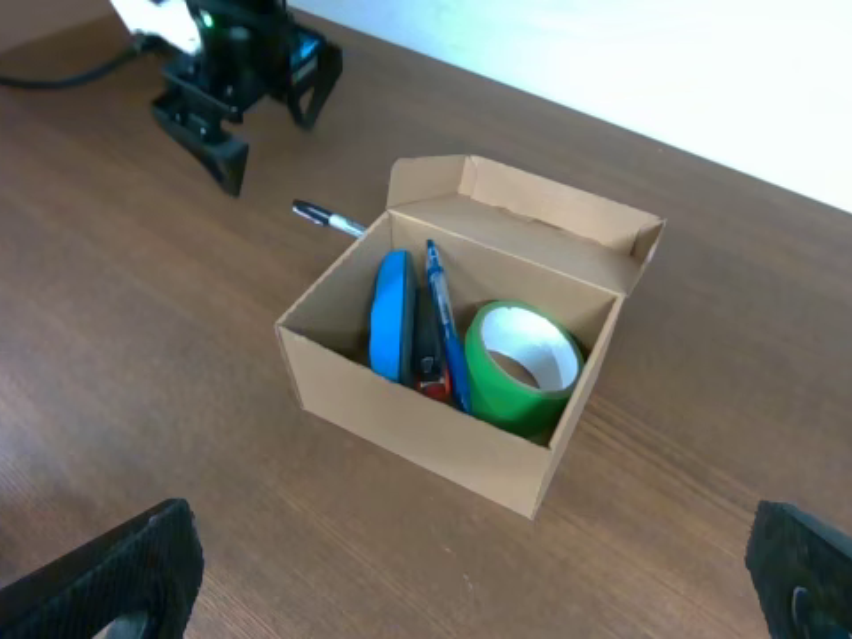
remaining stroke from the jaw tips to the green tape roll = 0.32 m.
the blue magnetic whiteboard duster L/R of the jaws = Left.
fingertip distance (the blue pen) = 0.34 m.
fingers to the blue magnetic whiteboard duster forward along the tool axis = 0.32 m.
